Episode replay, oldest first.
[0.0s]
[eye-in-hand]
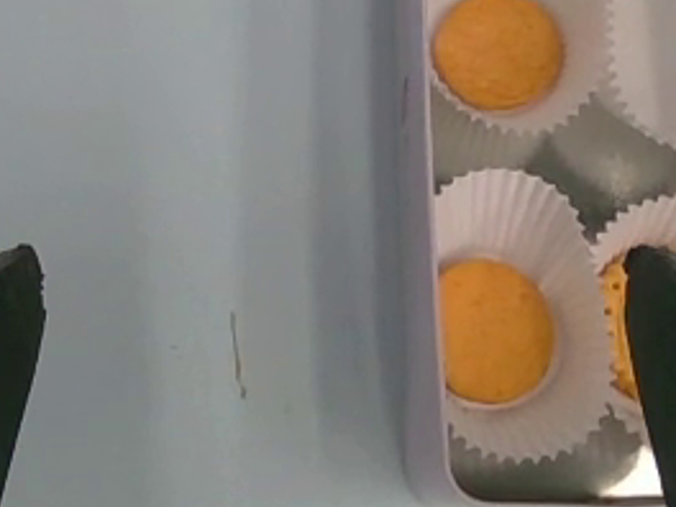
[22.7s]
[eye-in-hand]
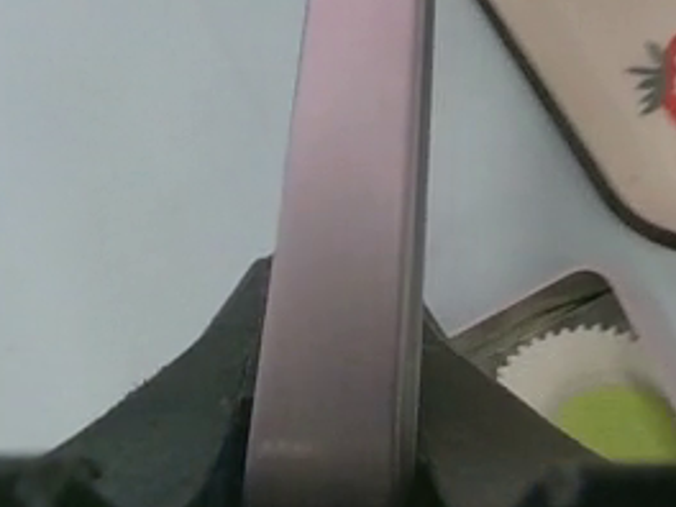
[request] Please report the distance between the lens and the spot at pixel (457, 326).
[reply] Approx. 14.9 in.
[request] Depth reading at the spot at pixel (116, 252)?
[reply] Approx. 18.5 in.
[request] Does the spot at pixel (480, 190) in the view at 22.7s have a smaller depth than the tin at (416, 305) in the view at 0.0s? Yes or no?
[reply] No.
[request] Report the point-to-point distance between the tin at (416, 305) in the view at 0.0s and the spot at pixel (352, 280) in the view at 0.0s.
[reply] Approx. 1.1 in.
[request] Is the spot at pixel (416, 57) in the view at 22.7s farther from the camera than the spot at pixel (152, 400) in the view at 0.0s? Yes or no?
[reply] No.
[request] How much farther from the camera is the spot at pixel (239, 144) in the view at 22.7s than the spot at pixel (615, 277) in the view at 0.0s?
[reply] 5.6 in.
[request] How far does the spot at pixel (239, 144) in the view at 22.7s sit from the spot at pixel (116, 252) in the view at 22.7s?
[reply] Approx. 3.1 in.
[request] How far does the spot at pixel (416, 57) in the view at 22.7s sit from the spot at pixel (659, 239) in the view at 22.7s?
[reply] Approx. 10.1 in.
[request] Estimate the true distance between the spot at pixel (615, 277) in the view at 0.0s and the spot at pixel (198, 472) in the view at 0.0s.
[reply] Approx. 5.4 in.
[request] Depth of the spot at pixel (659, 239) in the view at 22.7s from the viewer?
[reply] Approx. 12.9 in.
